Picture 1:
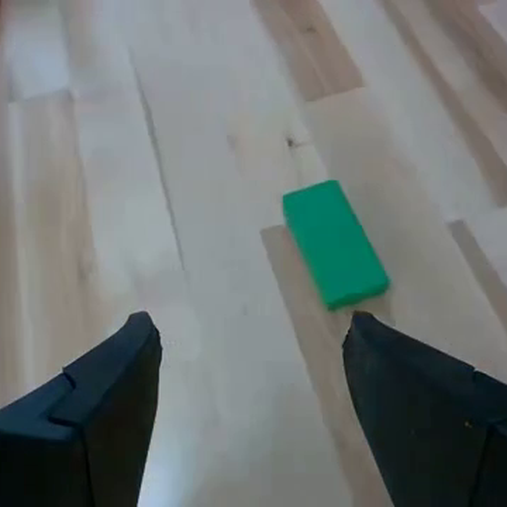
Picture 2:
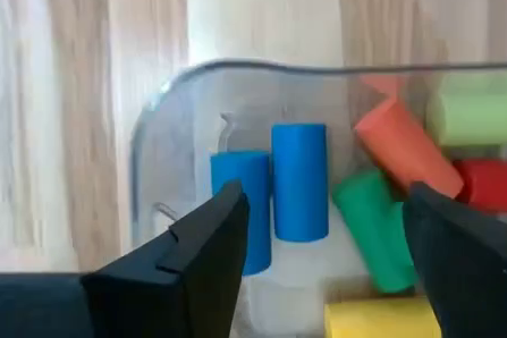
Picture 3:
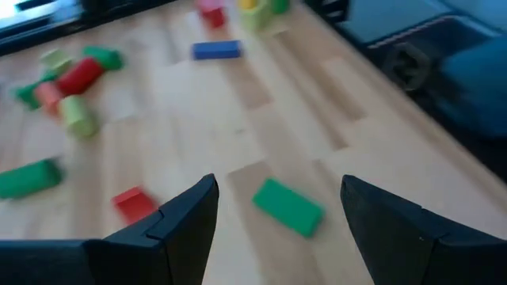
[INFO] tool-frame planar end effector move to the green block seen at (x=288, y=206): right by 0.02 m, down by 0.08 m
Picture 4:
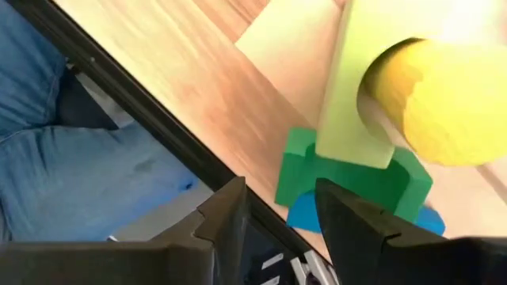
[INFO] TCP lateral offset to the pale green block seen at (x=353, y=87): right by 0.02 m
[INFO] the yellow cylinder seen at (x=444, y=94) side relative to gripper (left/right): right
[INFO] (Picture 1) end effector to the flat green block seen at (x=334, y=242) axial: 0.11 m
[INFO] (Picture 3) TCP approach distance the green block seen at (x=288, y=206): 0.10 m
